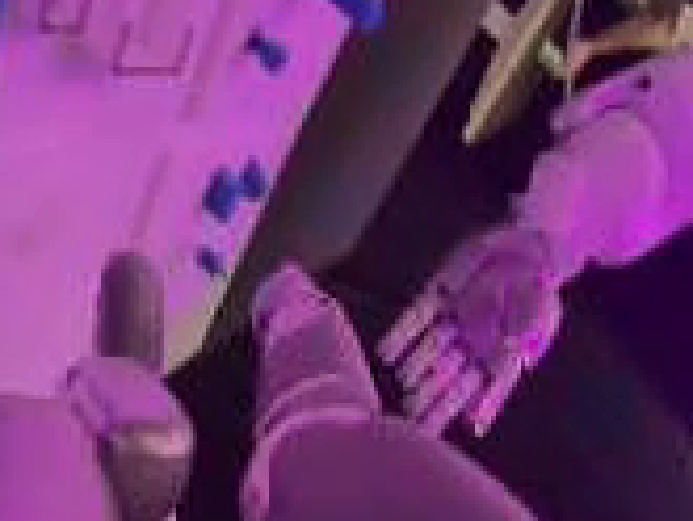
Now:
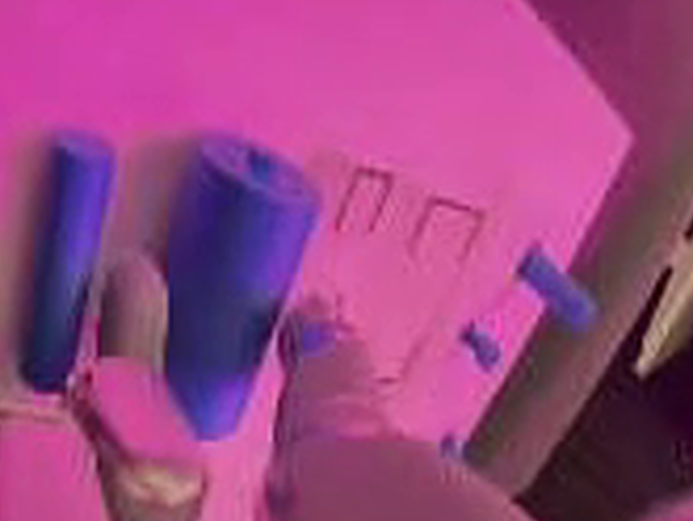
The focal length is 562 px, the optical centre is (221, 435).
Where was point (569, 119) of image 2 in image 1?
out of view
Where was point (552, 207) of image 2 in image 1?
out of view
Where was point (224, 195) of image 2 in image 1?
out of view
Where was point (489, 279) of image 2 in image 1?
out of view
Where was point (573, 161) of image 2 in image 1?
out of view
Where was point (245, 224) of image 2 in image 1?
out of view
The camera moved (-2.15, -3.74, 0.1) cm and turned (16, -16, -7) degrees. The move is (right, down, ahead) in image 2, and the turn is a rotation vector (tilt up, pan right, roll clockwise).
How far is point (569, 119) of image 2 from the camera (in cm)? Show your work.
In image 1: out of view, so can't triangulate
Depth by eye ≈ 23.4 cm
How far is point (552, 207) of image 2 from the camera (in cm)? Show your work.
In image 1: out of view, so can't triangulate
Depth by eye ≈ 27.3 cm
